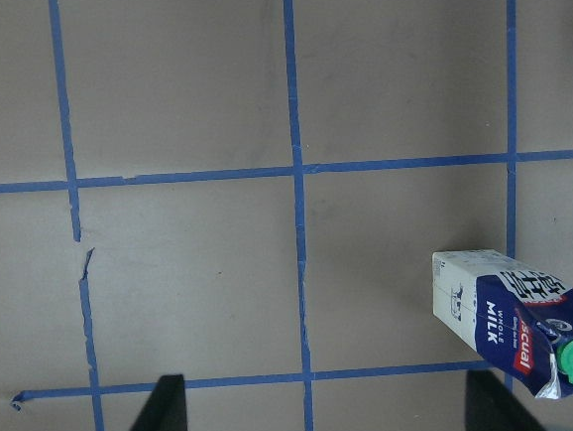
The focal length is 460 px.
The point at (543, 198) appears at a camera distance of 515 mm.
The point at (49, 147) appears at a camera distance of 493 mm.
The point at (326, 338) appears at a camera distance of 530 mm.
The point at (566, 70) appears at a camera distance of 496 mm.
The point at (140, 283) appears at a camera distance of 516 mm.
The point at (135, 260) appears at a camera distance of 512 mm.
